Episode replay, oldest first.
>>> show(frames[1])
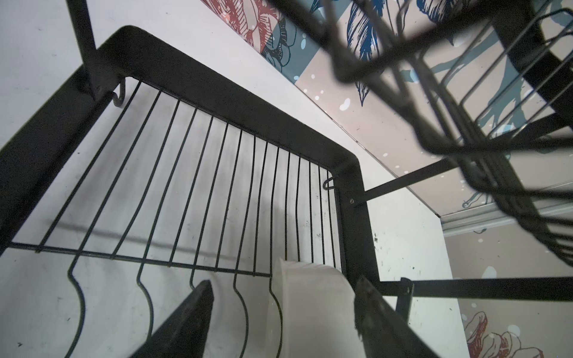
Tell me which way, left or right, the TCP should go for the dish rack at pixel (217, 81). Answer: Left.
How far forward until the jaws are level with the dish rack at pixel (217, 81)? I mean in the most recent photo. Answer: 15.0 centimeters.
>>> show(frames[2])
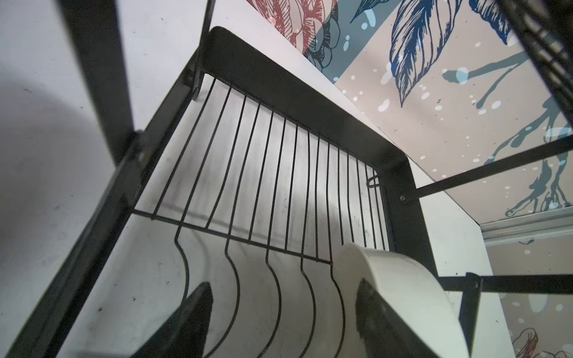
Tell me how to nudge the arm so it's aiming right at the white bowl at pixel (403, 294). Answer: Right 7.0 centimeters / down 2.4 centimeters.
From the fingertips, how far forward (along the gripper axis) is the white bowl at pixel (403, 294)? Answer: 1.4 centimeters.
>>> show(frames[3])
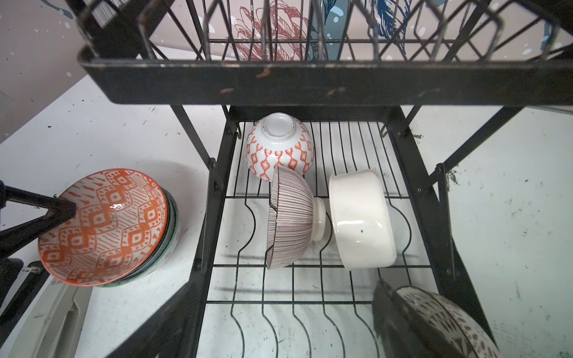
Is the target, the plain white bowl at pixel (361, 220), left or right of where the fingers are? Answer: Right.
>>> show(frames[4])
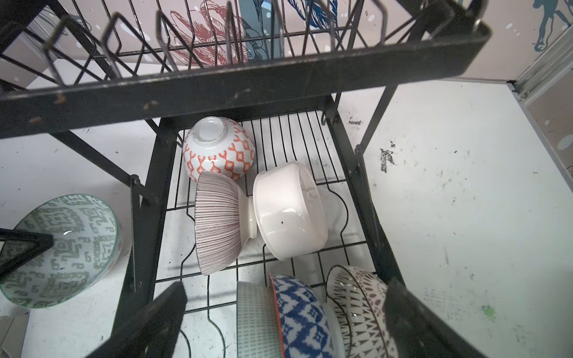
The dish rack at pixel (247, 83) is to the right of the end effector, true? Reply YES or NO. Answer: NO.
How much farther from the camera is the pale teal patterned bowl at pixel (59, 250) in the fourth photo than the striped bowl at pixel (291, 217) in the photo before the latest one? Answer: 7.6 centimeters.
